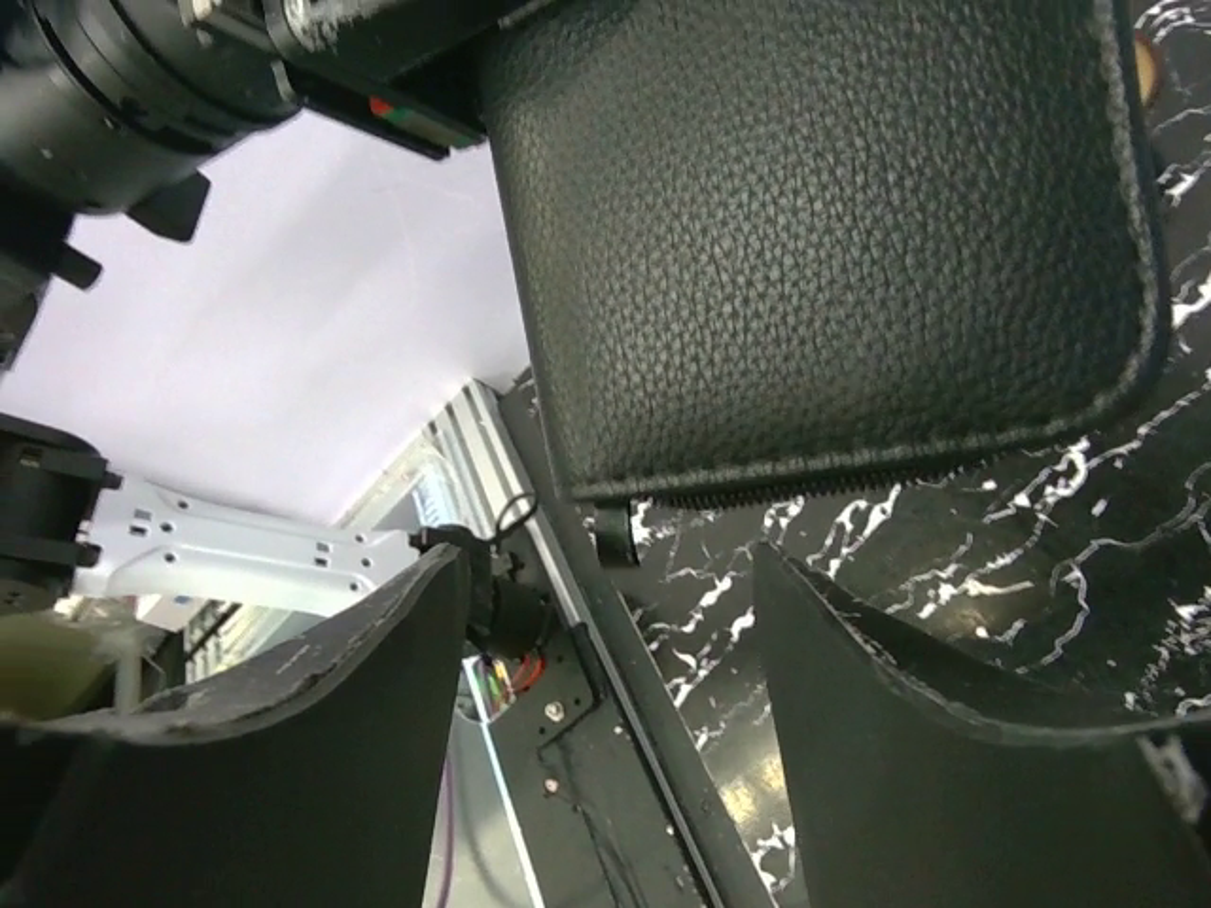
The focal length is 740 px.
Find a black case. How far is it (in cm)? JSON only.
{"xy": [839, 241], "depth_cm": 10.3}
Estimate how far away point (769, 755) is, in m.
0.48
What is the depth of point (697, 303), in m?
0.11
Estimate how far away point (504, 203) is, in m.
0.14
